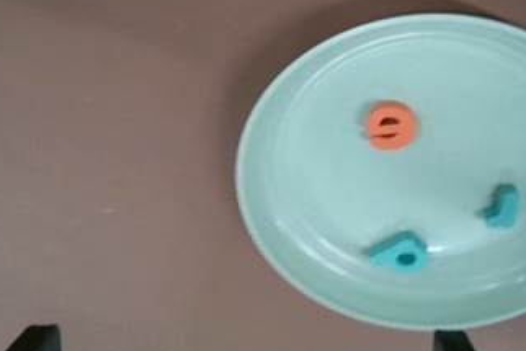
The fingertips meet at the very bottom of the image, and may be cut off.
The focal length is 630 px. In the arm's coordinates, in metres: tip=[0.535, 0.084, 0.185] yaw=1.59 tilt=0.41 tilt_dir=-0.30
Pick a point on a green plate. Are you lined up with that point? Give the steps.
Green plate: pixel (510, 111)
Going straight down, the gripper lands at: (313, 69)
Error right in the picture ≈ 0.098 m
Error up in the picture ≈ -0.023 m
Picture right, in the arm's axes = (cos(yaw), sin(yaw)) = (cos(1.59), sin(1.59)) = (-0.019, 1.000)
Picture up, in the arm's axes = (-sin(yaw), cos(yaw)) = (-1.000, -0.019)
Move = error right × picture right + error up × picture up = 0.098 × (-0.019, 1.000) + (-0.023) × (-1.000, -0.019) = (0.021, 0.098) m
New position = tip + move = (0.535, 0.084) + (0.021, 0.098) = (0.556, 0.182) m
Distance to move = √(0.021² + 0.098²) = 0.100 m
Lined up (within 0.02 m)? 0.100 ≥ 0.02, so no
